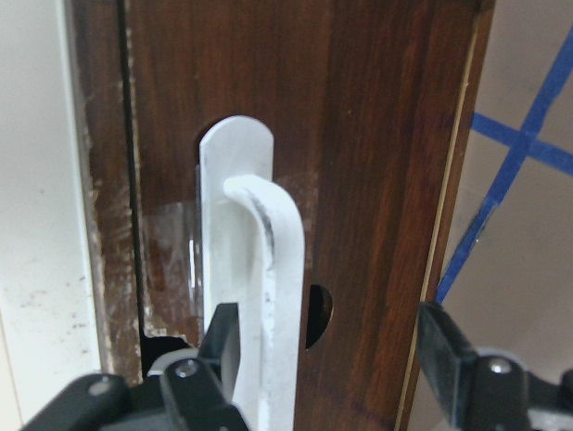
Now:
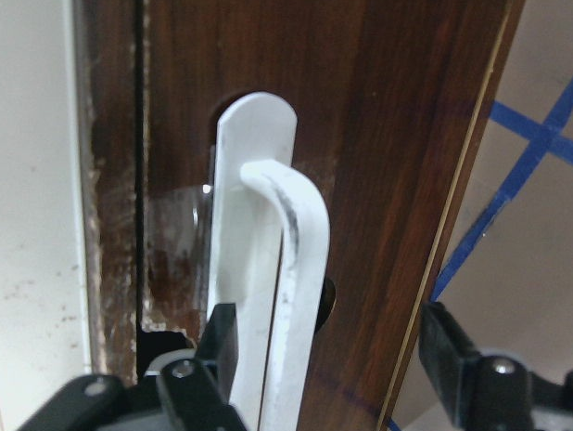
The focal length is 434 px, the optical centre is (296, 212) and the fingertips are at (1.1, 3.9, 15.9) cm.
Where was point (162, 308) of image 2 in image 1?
[162, 315]
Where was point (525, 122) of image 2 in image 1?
[504, 130]
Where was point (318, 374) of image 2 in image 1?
[323, 384]
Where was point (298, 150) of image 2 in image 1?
[278, 166]
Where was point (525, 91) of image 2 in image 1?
[500, 101]
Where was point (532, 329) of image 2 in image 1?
[530, 330]
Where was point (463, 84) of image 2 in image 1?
[439, 99]
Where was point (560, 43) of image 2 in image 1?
[528, 54]
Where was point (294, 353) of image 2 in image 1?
[281, 350]
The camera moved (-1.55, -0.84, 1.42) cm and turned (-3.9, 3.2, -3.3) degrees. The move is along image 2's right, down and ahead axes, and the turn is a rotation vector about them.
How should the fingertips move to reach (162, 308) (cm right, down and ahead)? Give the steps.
In image 1: (162, 315)
Lens distortion: small
Corrected for the turn = (162, 315) rotated by (3.9, -3.2, 3.3) degrees = (132, 277)
Shift in y = 277 - 308 = -31 px
Pixels from centre = 277 - 212 = 65 px
Depth = (focal length * move down - pixels from centre * move ahead) / shift = (434 * (-0.84) - 65 * 1.42) / (-31) = (-364.56 - 92.3) / (-31) = -456.86 / (-31) = 14.7 cm
Right of the camera = (x - centre x) * depth / focal length = (162 - 296) * 14.7 / 434 = -4.5 cm
Down from the camera = (y - centre y) * depth / focal length = (308 - 212) * 14.7 / 434 = 3.3 cm
From the fingertips = (right, down, depth) - fingertips = (-4.5, 3.3, 14.7) - (1.1, 3.9, 15.9) = (-5.6, -0.6, -1.2) cm
Between the fingers? no
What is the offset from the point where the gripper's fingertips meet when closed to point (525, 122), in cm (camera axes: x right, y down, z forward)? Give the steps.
In image 1: (504, 130)
Lens distortion: small
Corrected for the turn = (504, 130) rotated by (3.9, -3.2, 3.3) degrees = (483, 113)
Shift in x = 483 - 525 = -42 px
Pixels from centre = 483 - 296 = 187 px
Depth = (focal length * move right - pixels from centre * move ahead) / shift = (434 * (-1.55) - 187 * 1.42) / (-42) = (-672.7 - 265.54) / (-42) = -938.24 / (-42) = 22.3 cm
Right of the camera = (x - centre x) * depth / focal length = (525 - 296) * 22.3 / 434 = 11.8 cm
Down from the camera = (y - centre y) * depth / focal length = (122 - 212) * 22.3 / 434 = -4.6 cm
From the fingertips = (right, down, depth) - fingertips = (11.8, -4.6, 22.3) - (1.1, 3.9, 15.9) = (10.7, -8.5, 6.4) cm
Between the fingers? no
